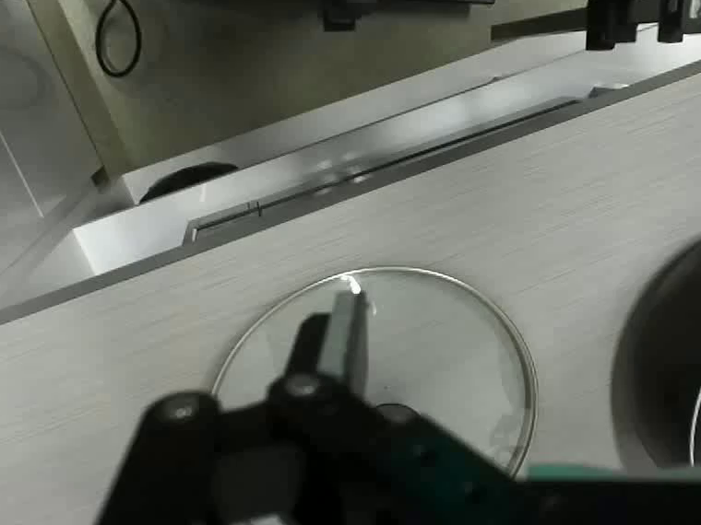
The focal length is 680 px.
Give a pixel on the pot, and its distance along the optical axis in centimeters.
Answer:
[671,321], 48.2 centimeters

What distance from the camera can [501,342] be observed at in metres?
0.509

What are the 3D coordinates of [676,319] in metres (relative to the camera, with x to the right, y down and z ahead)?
(0.240, 0.042, 0.478)

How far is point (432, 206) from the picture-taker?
478 mm

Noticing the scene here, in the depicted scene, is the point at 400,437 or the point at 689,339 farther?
the point at 689,339

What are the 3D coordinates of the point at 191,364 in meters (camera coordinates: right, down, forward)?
(-0.109, 0.071, 0.488)

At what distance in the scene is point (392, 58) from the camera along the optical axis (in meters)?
1.429

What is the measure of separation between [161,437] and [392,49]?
1.407 metres

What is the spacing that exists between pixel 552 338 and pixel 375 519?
44.7cm

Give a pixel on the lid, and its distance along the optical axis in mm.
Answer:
(438,339), 501 mm

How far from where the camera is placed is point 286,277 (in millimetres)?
480

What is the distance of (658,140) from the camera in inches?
19.02

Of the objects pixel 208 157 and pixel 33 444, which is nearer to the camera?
pixel 33 444

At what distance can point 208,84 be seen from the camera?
1.415 meters

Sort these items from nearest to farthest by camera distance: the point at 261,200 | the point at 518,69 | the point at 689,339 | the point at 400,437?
the point at 400,437 → the point at 689,339 → the point at 261,200 → the point at 518,69

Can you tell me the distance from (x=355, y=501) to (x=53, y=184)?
0.993 m

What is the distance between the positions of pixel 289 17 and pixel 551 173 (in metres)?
1.043

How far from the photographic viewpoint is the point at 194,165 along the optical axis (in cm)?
130.0

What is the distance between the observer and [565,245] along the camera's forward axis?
49.6 centimetres
